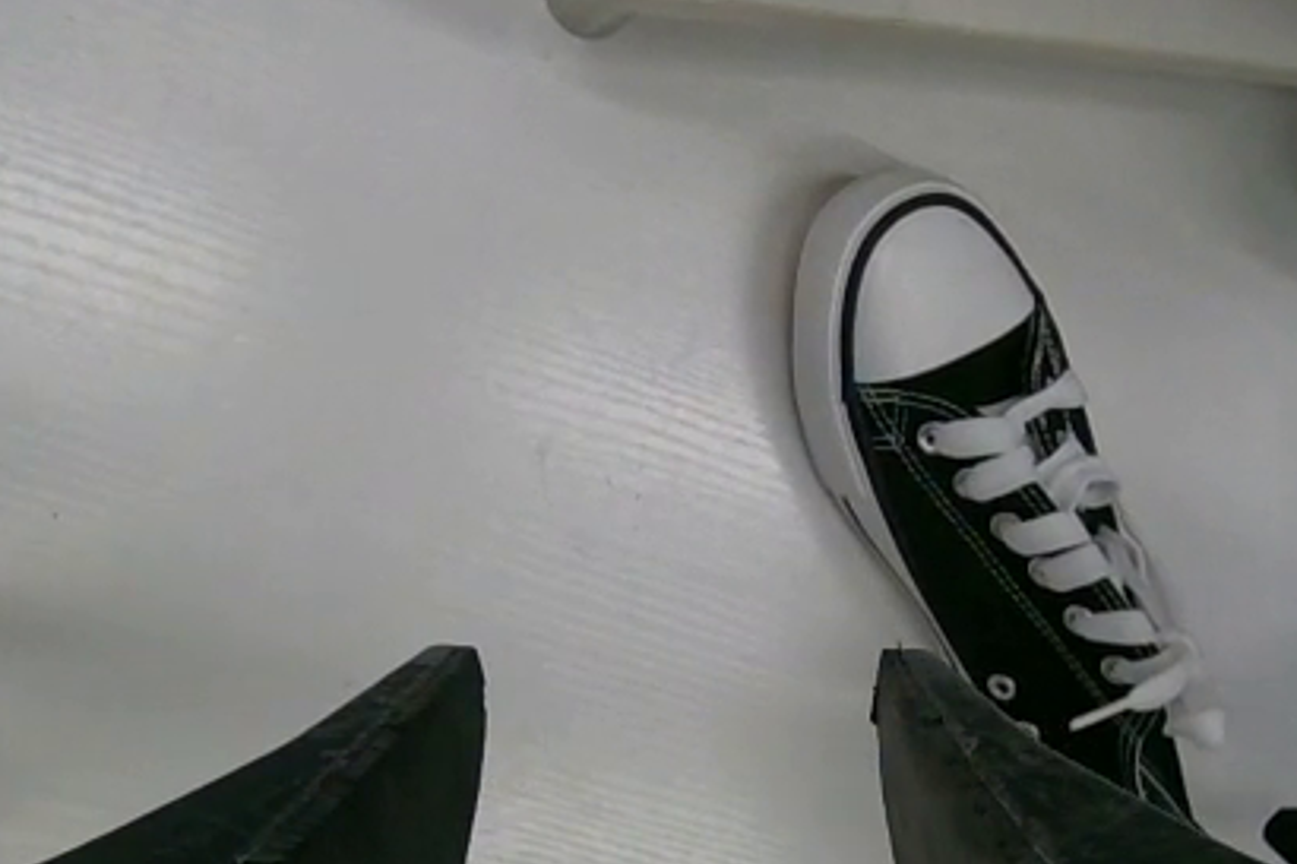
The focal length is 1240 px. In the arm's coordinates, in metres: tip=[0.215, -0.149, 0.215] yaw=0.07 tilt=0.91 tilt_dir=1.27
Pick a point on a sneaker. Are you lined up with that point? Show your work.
Sneaker: pixel (941, 397)
Spot straight below the gripper: (383, 560)
Gap right in the image ~ 0.147 m
Gap up in the image ~ 0.044 m
Image right, in the arm's axes = (cos(yaw), sin(yaw)) = (cos(0.07), sin(0.07)) = (0.998, 0.070)
Image up, in the arm's axes = (-sin(yaw), cos(yaw)) = (-0.070, 0.998)
Move = gap right * image right + gap up * image up = 0.147 * (0.998, 0.070) + 0.044 * (-0.070, 0.998) = (0.144, 0.054) m
Goal = tip + move = (0.215, -0.149) + (0.144, 0.054) = (0.359, -0.095) m
Distance to move = sqrt(0.144**2 + 0.054**2) = 0.154 m
Lined up (within 0.02 m)? 0.154 >= 0.02, so no
